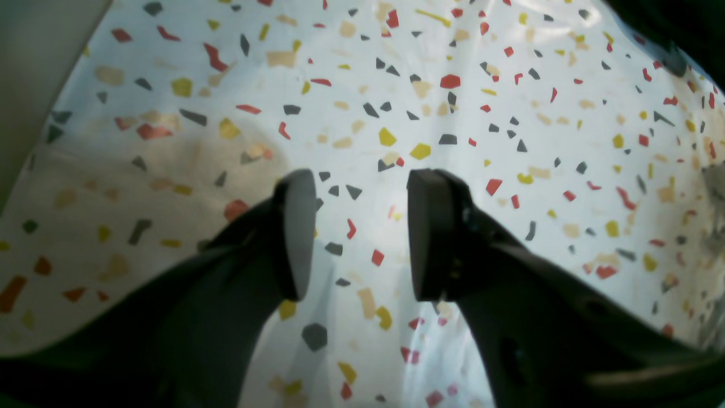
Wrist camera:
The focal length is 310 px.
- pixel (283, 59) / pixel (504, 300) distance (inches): 7.9
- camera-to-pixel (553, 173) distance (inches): 8.9
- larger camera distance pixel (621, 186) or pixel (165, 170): pixel (621, 186)
